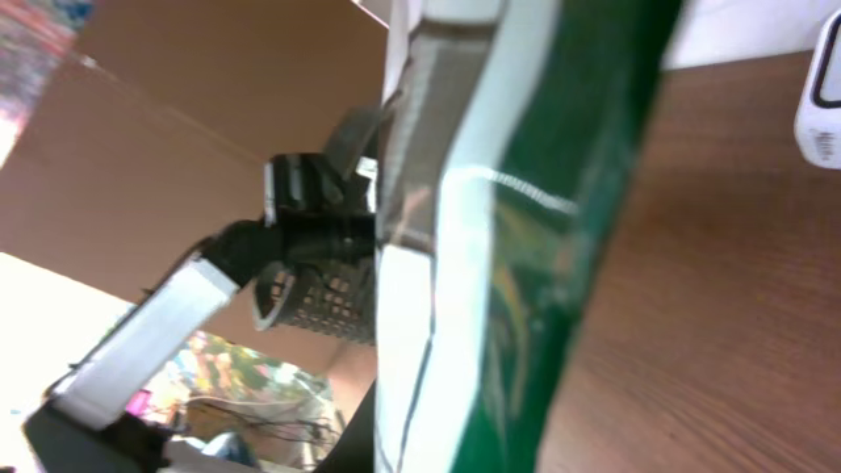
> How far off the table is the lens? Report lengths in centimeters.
44 centimetres
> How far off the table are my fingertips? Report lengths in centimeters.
39 centimetres
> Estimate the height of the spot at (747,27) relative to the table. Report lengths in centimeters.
5 centimetres
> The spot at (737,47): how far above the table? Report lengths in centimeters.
2 centimetres
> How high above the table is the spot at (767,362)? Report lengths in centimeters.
0 centimetres
